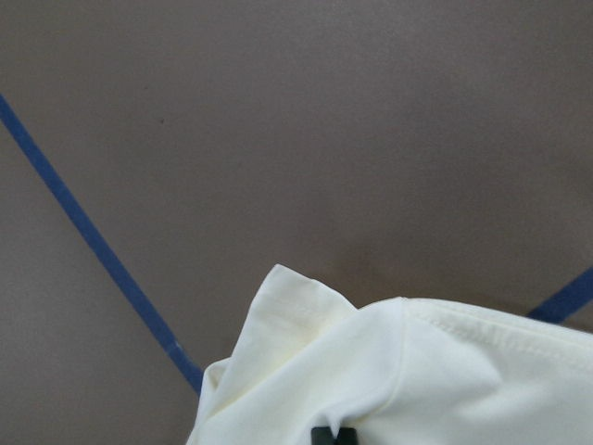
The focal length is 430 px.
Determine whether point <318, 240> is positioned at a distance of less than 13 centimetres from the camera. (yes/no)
No
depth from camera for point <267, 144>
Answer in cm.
About 20.7 centimetres from the camera.
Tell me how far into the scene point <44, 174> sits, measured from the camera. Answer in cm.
That's 25.0 centimetres.
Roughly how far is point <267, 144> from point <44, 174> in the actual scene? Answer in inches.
Around 5.5 inches, point to point.
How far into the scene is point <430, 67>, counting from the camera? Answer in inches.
Around 7.2 inches.
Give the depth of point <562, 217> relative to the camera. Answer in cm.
16.9 centimetres.
